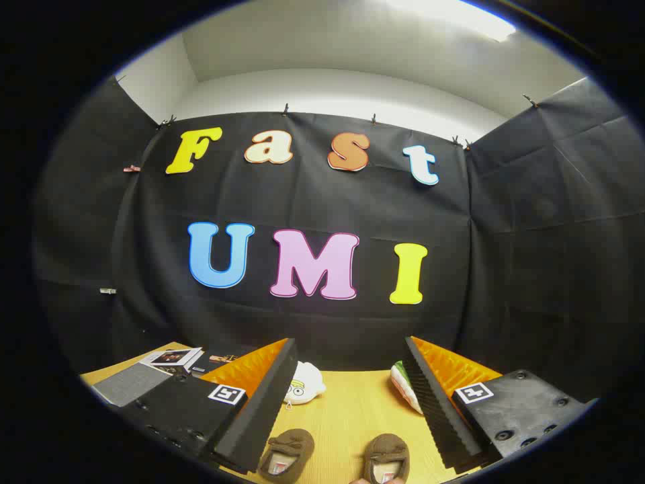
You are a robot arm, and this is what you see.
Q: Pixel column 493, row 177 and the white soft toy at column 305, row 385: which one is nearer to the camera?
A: white soft toy at column 305, row 385
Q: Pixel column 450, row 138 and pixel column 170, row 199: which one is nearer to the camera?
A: pixel column 170, row 199
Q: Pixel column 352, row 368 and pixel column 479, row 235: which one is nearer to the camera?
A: pixel column 352, row 368
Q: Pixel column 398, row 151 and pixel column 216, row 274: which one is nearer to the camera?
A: pixel column 216, row 274
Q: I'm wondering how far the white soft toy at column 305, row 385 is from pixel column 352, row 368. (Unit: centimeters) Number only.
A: 42.8
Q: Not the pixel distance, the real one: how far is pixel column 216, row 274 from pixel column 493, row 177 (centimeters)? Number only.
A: 152.7
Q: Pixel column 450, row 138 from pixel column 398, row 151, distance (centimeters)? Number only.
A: 54.5
